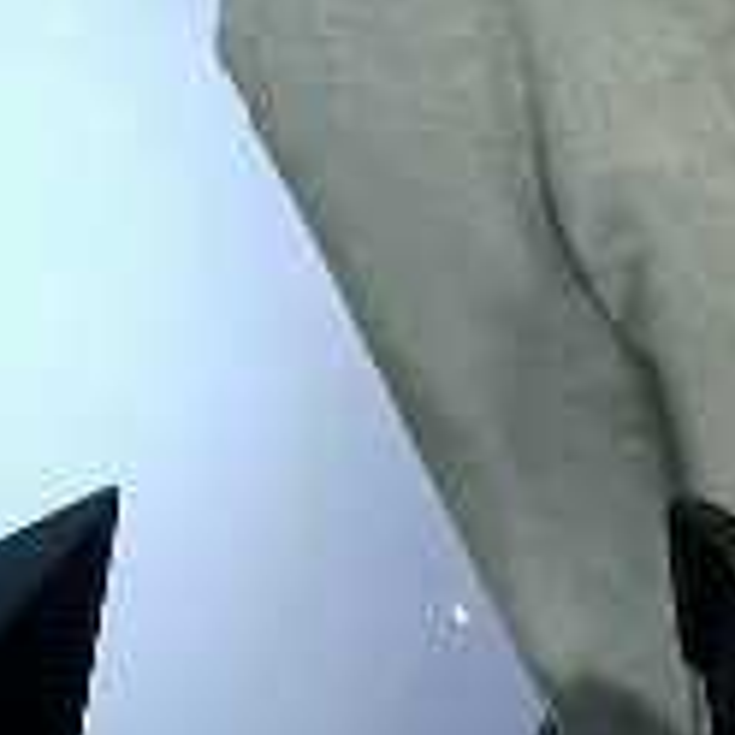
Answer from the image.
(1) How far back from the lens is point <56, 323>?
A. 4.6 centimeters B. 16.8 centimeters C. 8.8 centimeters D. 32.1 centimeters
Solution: D. 32.1 centimeters
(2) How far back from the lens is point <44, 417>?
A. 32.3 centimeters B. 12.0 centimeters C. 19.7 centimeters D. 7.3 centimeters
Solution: A. 32.3 centimeters
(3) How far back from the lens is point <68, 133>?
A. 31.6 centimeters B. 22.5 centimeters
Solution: A. 31.6 centimeters
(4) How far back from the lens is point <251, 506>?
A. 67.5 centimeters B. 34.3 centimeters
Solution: B. 34.3 centimeters
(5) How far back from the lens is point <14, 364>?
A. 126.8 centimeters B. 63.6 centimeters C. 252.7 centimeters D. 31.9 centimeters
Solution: D. 31.9 centimeters
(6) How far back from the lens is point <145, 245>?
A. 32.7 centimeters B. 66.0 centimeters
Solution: A. 32.7 centimeters
